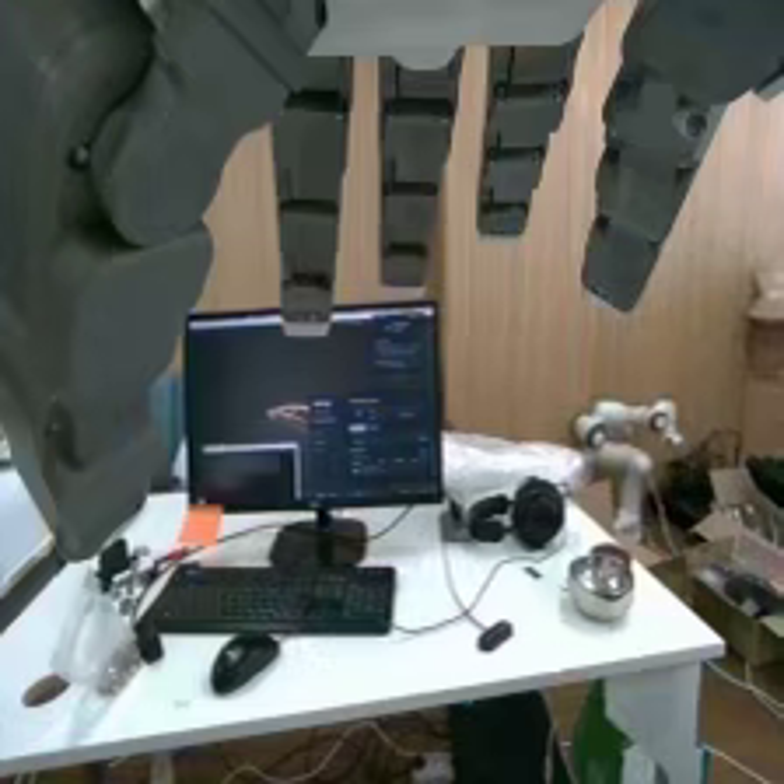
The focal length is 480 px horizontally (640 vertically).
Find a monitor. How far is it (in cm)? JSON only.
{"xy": [344, 418], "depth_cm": 101.6}
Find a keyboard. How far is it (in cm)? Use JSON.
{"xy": [201, 600], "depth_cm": 87.8}
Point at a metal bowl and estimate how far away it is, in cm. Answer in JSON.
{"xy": [603, 582], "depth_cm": 83.4}
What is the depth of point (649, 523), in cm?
290.2
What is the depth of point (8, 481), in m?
1.033
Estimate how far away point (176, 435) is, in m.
2.301
